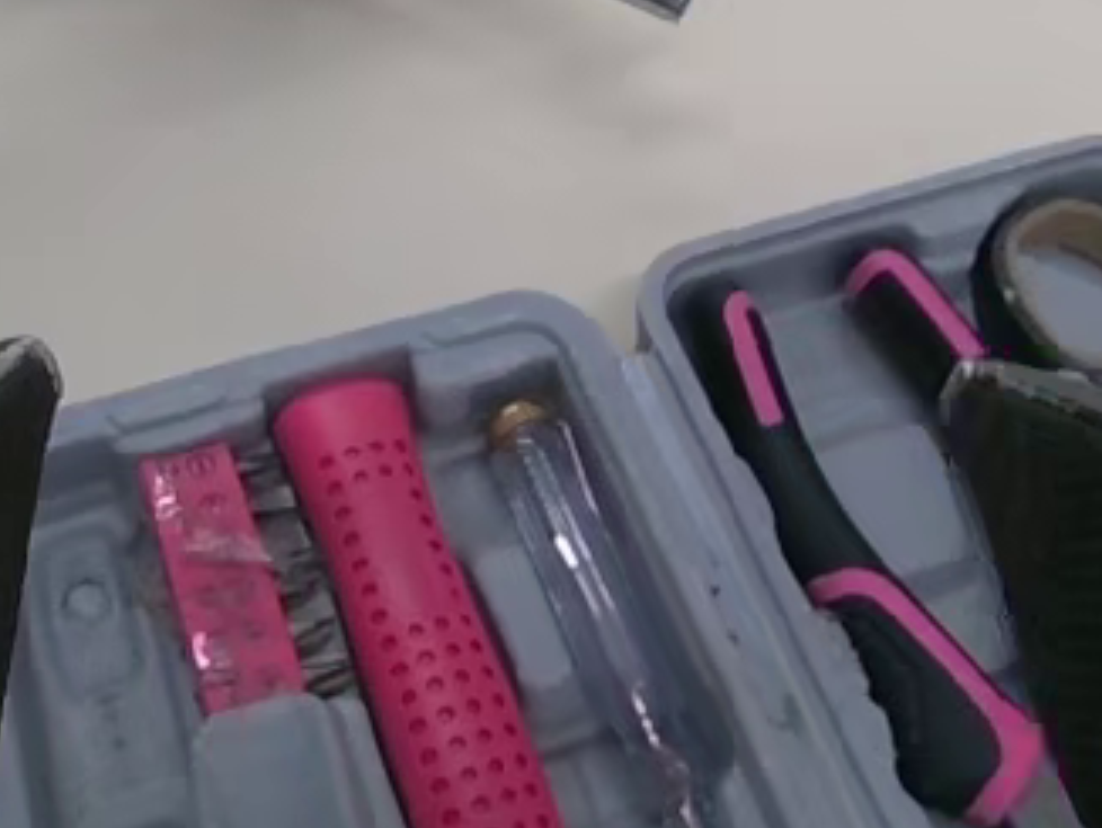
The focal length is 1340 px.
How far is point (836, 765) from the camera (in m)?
0.20
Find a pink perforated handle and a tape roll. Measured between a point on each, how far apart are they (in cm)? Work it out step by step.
Pink perforated handle: pixel (458, 745), depth ≈ 20.2 cm
Tape roll: pixel (1090, 231), depth ≈ 26.6 cm
Difference in the image plane ≈ 15.3 cm
Depth difference = 26.6 − 20.2 = 6.4 cm
Total distance = √(difference in the image plane² + depth difference²) = √(15.3² + 6.4²) = 16.6 cm
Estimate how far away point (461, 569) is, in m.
0.23
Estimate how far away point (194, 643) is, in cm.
21.3
